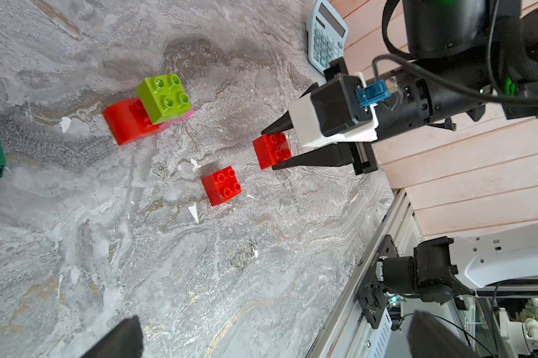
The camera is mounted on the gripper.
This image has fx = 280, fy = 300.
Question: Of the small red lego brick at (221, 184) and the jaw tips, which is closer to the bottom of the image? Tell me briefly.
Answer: The jaw tips are nearer the bottom of the image than the small red lego brick at (221, 184).

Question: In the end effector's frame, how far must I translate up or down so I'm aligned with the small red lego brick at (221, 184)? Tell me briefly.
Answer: Move 6.1 cm down.

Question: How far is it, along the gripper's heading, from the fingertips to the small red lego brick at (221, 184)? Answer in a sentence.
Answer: Counting only the direction the gripper points, the small red lego brick at (221, 184) is ahead of the jaw tips by 19.7 cm.

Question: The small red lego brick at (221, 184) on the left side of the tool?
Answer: Yep

